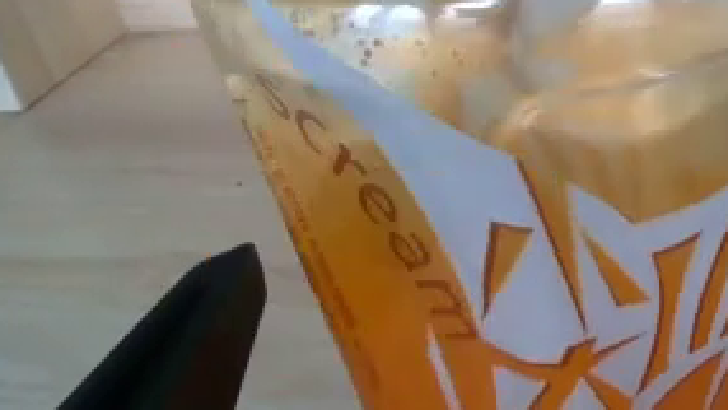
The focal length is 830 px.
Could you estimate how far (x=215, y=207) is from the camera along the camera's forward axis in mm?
333

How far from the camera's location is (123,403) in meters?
0.10

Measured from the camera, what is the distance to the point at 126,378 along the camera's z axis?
3.86 inches

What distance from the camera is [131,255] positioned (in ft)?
1.05

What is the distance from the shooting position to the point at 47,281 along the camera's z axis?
1.048 feet

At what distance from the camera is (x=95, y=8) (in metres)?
0.51

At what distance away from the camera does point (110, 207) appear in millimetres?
354
